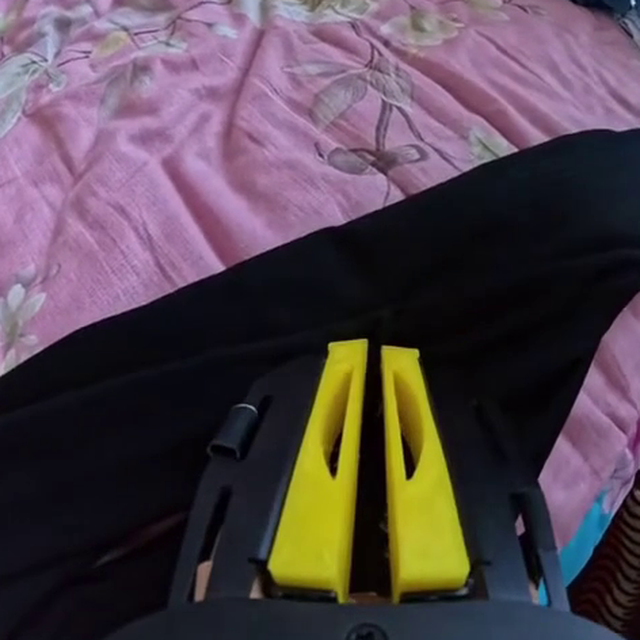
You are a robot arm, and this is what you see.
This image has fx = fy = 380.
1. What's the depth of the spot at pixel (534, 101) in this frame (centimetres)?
Maybe 27.3 centimetres.
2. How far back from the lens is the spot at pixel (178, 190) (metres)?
Somewhere near 0.215 metres.
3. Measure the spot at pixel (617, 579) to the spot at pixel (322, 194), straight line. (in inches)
roughly 19.5 inches
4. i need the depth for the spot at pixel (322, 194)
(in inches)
The camera is 8.7 inches from the spot at pixel (322, 194).
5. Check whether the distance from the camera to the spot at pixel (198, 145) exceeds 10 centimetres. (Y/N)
Y
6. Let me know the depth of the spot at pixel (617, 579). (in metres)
That's 0.277 metres.
